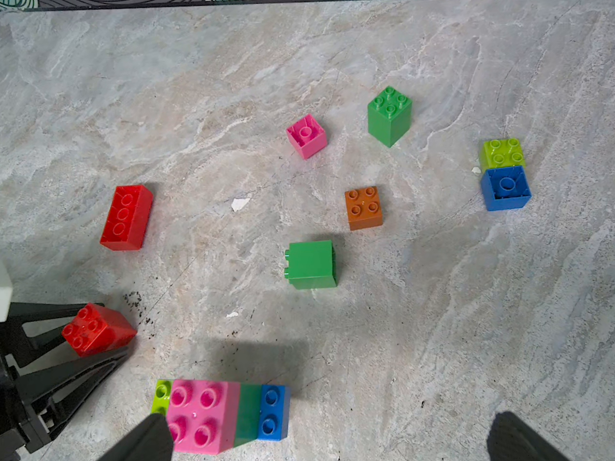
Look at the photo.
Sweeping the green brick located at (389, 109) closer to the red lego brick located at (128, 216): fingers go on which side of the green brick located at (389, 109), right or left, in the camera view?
right
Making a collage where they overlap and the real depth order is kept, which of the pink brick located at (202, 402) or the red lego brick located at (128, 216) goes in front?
the pink brick
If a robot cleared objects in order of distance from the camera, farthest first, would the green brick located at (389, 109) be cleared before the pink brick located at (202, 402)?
yes
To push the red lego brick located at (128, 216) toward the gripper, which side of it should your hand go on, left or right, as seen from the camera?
left
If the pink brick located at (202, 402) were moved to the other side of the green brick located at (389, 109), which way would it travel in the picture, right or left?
right
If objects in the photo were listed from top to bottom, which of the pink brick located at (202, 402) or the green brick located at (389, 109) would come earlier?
the green brick
